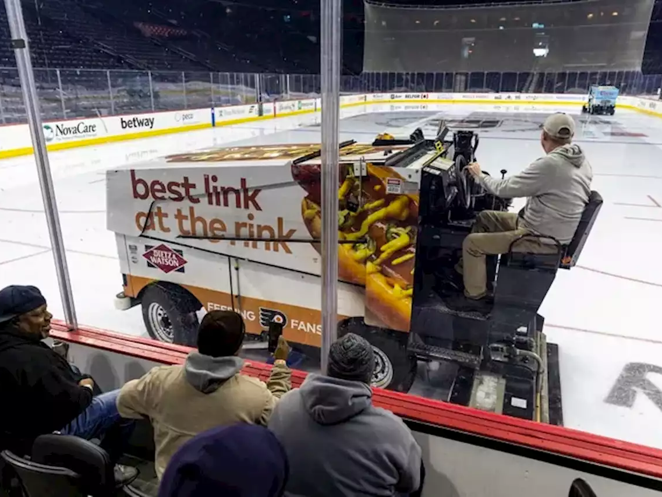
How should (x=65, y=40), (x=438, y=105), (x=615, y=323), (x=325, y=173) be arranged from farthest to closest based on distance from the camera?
(x=438, y=105)
(x=65, y=40)
(x=615, y=323)
(x=325, y=173)

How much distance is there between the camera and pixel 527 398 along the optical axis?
2.50 m

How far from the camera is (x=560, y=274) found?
4624 mm

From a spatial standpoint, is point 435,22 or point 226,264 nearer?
point 226,264

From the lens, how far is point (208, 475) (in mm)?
984

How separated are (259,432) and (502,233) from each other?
1827 mm

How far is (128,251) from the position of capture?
10.4ft

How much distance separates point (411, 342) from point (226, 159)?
1.40 m

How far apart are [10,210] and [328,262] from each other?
593cm

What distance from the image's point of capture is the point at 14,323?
1763mm

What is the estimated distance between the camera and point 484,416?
6.16ft

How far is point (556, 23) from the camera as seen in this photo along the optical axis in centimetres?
2751

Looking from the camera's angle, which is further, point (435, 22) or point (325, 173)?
point (435, 22)

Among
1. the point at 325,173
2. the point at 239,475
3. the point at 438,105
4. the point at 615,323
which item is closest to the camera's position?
the point at 239,475

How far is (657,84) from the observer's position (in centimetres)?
2443

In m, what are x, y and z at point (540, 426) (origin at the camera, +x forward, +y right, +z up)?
(1.82, 0.71, -0.60)

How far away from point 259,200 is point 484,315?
125cm

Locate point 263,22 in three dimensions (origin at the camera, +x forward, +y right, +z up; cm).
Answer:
(2826, -354, 1185)

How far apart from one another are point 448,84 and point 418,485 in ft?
92.5

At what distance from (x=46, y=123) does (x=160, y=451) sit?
11.3 metres

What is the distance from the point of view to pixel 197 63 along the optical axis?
81.0 feet

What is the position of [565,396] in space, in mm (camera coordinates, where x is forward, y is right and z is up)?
(2860, 1244, -786)

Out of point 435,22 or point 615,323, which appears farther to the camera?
point 435,22
